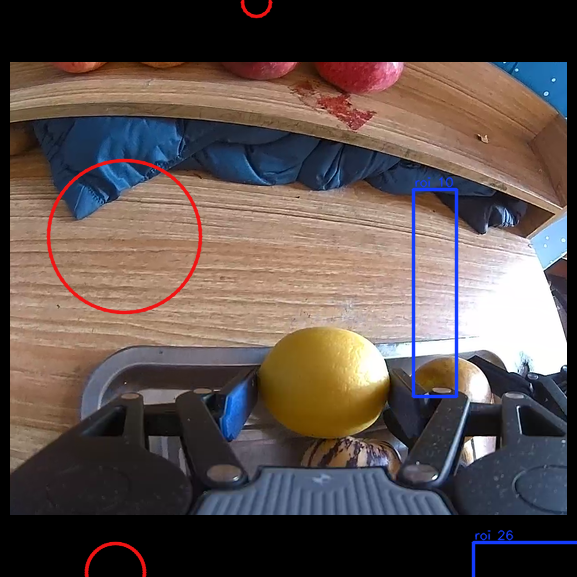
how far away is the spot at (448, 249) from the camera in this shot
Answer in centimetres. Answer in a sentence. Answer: I'd estimate 28.3 cm.
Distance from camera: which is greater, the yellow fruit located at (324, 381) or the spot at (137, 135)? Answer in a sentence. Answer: That's the spot at (137, 135).
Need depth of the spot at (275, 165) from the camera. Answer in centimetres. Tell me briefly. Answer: Maybe 24.8 cm.
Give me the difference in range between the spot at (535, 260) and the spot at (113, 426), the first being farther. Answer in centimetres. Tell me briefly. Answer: Roughly 24.2 cm.
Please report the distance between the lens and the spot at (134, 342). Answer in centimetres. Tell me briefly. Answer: Looks like 18.1 cm.
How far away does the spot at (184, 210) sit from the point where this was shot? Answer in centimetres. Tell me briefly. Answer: About 22.8 cm.
